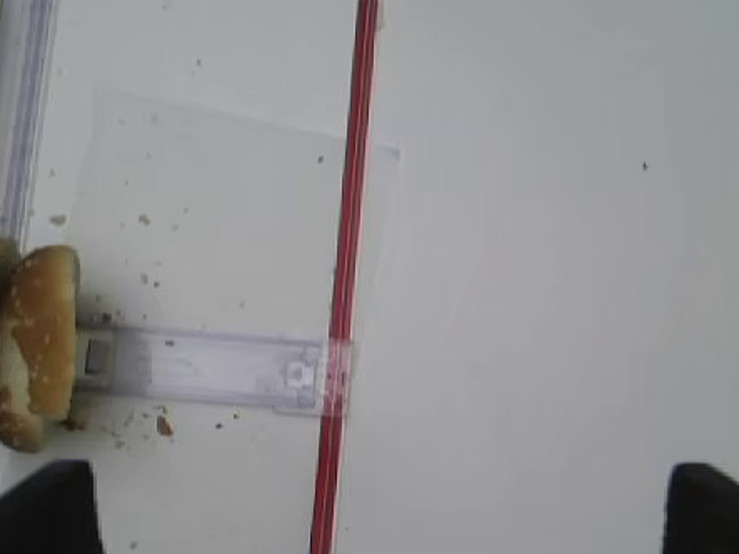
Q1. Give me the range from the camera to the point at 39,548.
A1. 99 mm

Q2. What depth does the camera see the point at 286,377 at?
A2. 403 mm

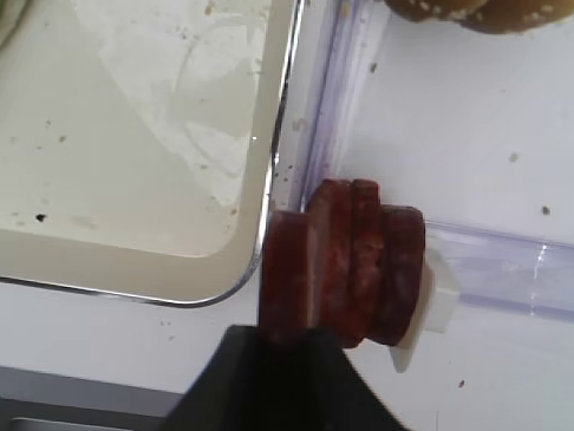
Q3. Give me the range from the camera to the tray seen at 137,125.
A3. 225 mm

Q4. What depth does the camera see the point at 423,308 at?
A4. 185 mm

